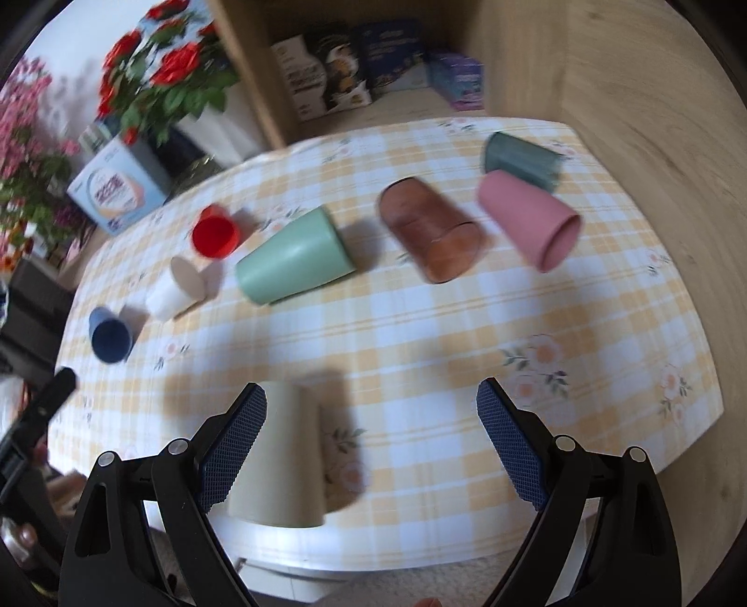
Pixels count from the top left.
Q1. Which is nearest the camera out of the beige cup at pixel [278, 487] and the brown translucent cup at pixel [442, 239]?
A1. the beige cup

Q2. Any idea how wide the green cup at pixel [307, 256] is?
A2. 60 mm

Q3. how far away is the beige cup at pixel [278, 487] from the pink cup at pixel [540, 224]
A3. 286 mm

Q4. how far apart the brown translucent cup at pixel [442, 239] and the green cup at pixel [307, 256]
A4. 115 mm

